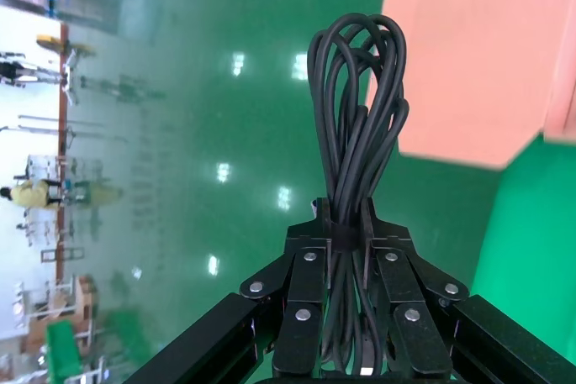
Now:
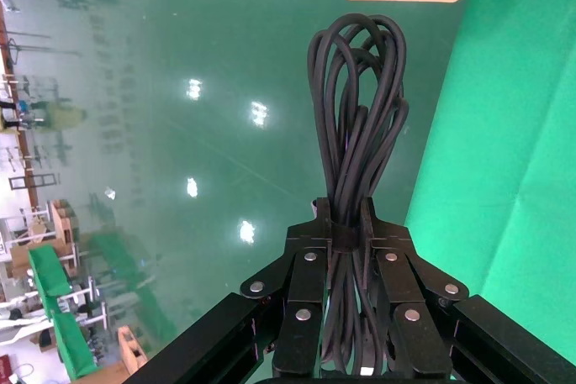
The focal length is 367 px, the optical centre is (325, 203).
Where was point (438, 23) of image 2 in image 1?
[482, 170]
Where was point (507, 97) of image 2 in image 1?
[552, 242]
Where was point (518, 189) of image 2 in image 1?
[569, 329]
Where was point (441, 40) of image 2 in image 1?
[485, 185]
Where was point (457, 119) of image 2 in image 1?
[504, 256]
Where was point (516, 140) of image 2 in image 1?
[564, 283]
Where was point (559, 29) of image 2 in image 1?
out of view
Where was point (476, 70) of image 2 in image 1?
[520, 214]
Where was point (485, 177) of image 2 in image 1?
[534, 314]
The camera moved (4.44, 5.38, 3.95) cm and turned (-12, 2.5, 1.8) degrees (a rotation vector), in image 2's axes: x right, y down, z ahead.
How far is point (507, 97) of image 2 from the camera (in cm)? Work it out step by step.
Same point in image 1: (552, 242)
Lens distortion: small
Corrected for the turn = (552, 242) rotated by (12, -2.5, -1.8) degrees = (531, 158)
Parallax in y = 158 − 97 = 61 px
Pixels from centre = 158 − 203 = -45 px
Depth = (focal length × move down − pixels from centre × move ahead) ÷ parallax = (367 × 5.38 − (-45) × 3.95) ÷ 61 = (1974.46 − (-177.75)) ÷ 61 = 2152.21 ÷ 61 = 35.3 cm
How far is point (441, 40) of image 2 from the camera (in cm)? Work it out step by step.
Same point in image 1: (485, 185)
Lens distortion: small
Corrected for the turn = (485, 185) rotated by (12, -2.5, -1.8) degrees = (469, 102)
Parallax in y = 102 − 40 = 62 px
Pixels from centre = 102 − 203 = -101 px
Depth = (focal length × move down − pixels from centre × move ahead) ÷ parallax = (367 × 5.38 − (-101) × 3.95) ÷ 62 = (1974.46 − (-398.95)) ÷ 62 = 2373.41 ÷ 62 = 38.3 cm
